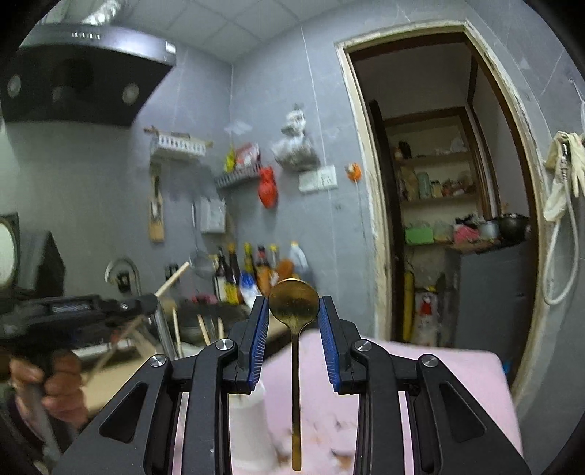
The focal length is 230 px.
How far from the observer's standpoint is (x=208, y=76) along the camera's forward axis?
1.051 metres

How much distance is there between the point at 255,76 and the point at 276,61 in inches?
6.76

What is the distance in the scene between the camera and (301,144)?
84.5cm

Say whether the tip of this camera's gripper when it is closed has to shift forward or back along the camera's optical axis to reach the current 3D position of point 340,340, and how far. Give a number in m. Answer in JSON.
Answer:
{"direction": "back", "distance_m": 0.047}

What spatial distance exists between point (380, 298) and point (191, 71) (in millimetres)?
1550

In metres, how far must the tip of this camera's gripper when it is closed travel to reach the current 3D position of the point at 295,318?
0.022

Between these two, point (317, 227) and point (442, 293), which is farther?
point (442, 293)

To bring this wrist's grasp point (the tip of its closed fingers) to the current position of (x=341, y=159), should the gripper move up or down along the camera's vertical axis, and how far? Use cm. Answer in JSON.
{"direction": "up", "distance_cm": 37.5}

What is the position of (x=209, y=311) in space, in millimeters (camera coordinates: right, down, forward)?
(-269, 224, 692)

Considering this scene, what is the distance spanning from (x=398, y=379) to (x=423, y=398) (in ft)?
0.044

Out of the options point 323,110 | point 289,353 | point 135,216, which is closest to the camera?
point 289,353

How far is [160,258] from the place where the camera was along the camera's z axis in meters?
0.852

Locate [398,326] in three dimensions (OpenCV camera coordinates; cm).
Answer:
(80.1, 61.2, 144.7)

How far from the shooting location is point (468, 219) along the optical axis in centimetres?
147.6

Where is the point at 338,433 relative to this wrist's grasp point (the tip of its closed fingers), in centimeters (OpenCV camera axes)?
(6.3, 21.5, 8.5)

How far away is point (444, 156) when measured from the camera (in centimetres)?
154.0

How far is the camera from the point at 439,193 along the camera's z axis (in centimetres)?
164.8

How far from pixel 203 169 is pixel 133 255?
565 millimetres

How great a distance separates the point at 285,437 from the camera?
21.9cm

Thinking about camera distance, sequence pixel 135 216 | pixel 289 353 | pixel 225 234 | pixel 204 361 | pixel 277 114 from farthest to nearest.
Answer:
pixel 225 234
pixel 277 114
pixel 135 216
pixel 289 353
pixel 204 361

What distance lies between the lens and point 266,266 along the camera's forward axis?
1.029 m

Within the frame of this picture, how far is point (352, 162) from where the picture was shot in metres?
0.820

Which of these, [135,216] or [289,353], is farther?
[135,216]

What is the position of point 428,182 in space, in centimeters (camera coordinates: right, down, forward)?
(124.0, -55.0, 169.7)

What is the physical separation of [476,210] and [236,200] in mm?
1956

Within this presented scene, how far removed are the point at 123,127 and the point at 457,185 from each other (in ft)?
7.813

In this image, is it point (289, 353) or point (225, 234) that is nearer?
point (289, 353)
